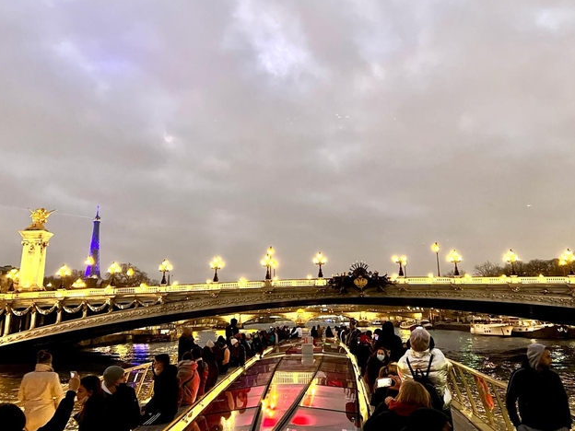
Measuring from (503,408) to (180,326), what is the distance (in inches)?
2790

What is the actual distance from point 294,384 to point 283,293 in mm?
29827

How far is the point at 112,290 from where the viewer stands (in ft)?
119

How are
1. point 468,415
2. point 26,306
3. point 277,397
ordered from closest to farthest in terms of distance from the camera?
point 277,397, point 468,415, point 26,306

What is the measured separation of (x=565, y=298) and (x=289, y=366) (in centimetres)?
2909

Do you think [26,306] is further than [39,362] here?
Yes

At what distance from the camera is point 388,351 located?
778cm

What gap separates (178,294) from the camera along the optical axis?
35165 millimetres

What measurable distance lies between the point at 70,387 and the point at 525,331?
197 ft

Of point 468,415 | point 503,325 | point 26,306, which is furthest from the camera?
point 503,325

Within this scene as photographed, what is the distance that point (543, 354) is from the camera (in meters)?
4.00

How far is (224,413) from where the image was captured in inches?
184

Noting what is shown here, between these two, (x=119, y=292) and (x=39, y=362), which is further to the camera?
(x=119, y=292)

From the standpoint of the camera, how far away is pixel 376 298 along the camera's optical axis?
119ft

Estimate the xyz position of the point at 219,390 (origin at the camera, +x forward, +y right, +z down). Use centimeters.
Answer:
(632, -106, 277)

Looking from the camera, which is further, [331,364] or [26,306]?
[26,306]

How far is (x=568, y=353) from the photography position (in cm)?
3369

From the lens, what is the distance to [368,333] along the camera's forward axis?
52.3 feet

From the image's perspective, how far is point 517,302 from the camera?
96.1 ft

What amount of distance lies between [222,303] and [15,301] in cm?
1875

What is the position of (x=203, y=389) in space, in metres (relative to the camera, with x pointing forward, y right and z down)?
(8.48, -1.77, 3.66)

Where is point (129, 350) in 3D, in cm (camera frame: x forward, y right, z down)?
(4621, -1795, 1542)

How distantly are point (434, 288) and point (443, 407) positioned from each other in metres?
31.3
